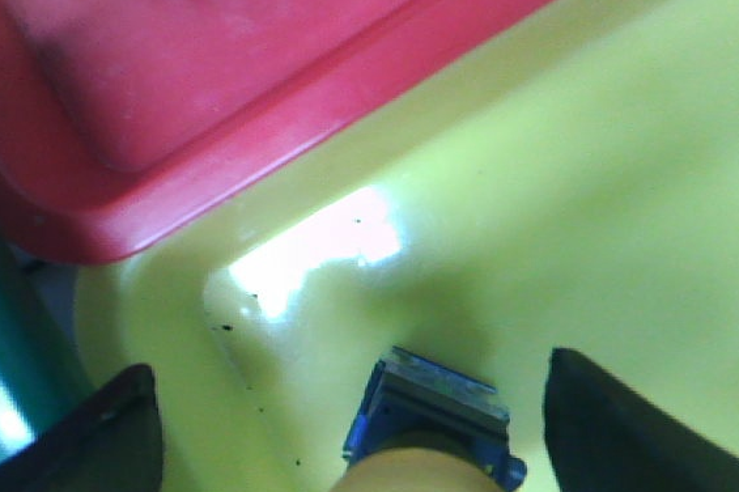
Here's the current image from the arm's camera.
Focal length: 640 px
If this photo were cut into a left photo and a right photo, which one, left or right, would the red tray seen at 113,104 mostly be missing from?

right

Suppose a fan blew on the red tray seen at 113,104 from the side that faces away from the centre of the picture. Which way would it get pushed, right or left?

right

